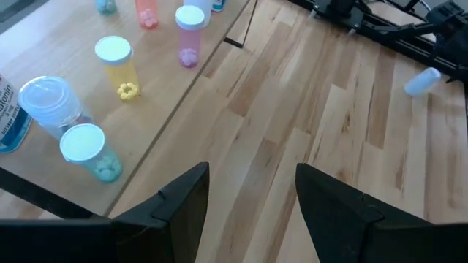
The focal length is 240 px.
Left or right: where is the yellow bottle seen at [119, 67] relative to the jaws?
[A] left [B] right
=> A
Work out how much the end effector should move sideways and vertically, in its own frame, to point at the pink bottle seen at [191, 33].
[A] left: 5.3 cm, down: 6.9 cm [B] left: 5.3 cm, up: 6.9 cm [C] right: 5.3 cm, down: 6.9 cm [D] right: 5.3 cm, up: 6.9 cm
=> B
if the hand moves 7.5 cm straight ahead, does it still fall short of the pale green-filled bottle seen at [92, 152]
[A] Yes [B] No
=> B
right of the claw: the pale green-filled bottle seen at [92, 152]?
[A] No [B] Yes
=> A
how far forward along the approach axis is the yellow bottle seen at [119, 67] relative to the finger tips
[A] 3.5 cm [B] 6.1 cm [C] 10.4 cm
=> C
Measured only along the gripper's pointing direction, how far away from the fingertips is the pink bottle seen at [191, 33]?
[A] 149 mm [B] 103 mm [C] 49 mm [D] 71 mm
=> A
